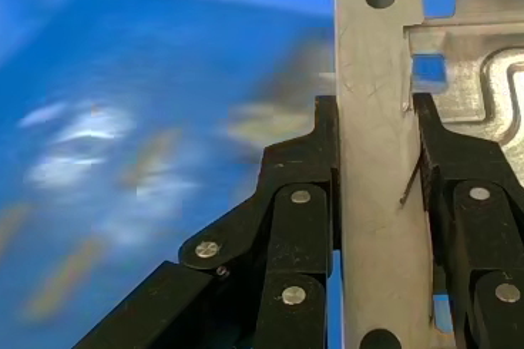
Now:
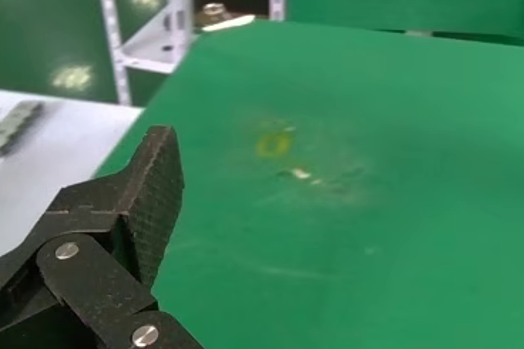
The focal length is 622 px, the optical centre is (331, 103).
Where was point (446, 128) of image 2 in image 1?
out of view
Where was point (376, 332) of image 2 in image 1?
out of view
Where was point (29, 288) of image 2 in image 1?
on the gripper
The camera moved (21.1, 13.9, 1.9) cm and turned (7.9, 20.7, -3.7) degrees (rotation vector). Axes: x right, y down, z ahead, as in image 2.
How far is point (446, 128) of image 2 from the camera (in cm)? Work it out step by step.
In image 1: out of view, so can't triangulate
Estimated depth ≈ 67.6 cm
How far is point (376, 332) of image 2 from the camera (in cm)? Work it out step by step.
In image 1: out of view, so can't triangulate
Estimated depth ≈ 46.5 cm
